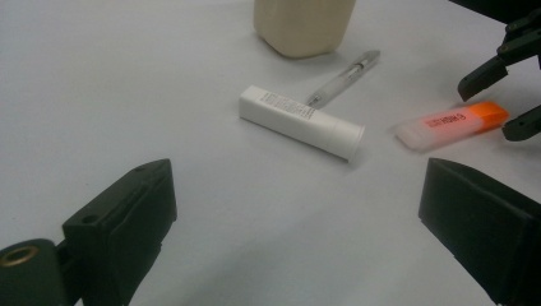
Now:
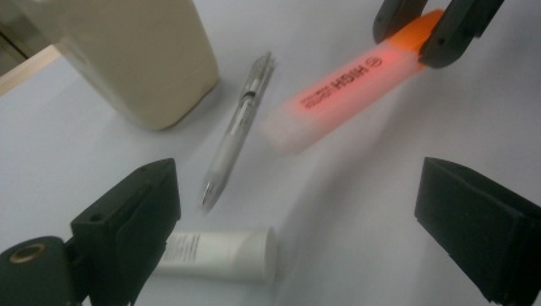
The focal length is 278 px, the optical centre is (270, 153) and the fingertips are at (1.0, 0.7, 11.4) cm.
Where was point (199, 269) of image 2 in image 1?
[309, 126]
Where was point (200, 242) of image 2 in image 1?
[316, 112]
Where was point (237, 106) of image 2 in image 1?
[347, 68]
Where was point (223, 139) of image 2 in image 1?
[334, 79]
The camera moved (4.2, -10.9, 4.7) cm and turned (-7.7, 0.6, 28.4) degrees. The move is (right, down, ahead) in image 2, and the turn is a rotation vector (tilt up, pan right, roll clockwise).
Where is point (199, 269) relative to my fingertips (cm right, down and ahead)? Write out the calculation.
Same point in image 1: (309, 126)
Lens distortion: small
With the camera's turn undone = (309, 126) rotated by (7.7, -0.6, -28.4) degrees = (280, 74)
Parallax in y = 74 − 269 = -195 px
Pixels from centre = 74 − 153 = -79 px
Depth = (focal length × move down − pixels from centre × move ahead) ÷ parallax = (278 × (-10.9) − (-79) × 4.7) ÷ (-195) = (-3030.2 − (-371.3)) ÷ (-195) = -2658.9 ÷ (-195) = 13.6 cm
Right of the camera = (x − centre x) × depth ÷ focal length = (199 − 270) × 13.6 ÷ 278 = -3.5 cm
Down from the camera = (y − centre y) × depth ÷ focal length = (269 − 153) × 13.6 ÷ 278 = 5.7 cm
From the fingertips = (right, down, depth) − fingertips = (-3.5, 5.7, 13.6) − (1.0, 0.7, 11.4) = (-4.5, 5.0, 2.2) cm
Would the fingertips close on that exact spot? no
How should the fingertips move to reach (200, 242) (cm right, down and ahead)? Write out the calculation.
Same point in image 1: (316, 112)
Lens distortion: small
With the camera's turn undone = (316, 112) rotated by (7.7, -0.6, -28.4) degrees = (280, 57)
Parallax in y = 57 − 242 = -185 px
Pixels from centre = 57 − 153 = -96 px
Depth = (focal length × move down − pixels from centre × move ahead) ÷ parallax = (278 × (-10.9) − (-96) × 4.7) ÷ (-185) = (-3030.2 − (-451.2)) ÷ (-185) = -2579 ÷ (-185) = 13.9 cm
Right of the camera = (x − centre x) × depth ÷ focal length = (200 − 270) × 13.9 ÷ 278 = -3.5 cm
Down from the camera = (y − centre y) × depth ÷ focal length = (242 − 153) × 13.9 ÷ 278 = 4.5 cm
From the fingertips = (right, down, depth) − fingertips = (-3.5, 4.5, 13.9) − (1.0, 0.7, 11.4) = (-4.5, 3.8, 2.5) cm
Would the fingertips close on that exact spot? no
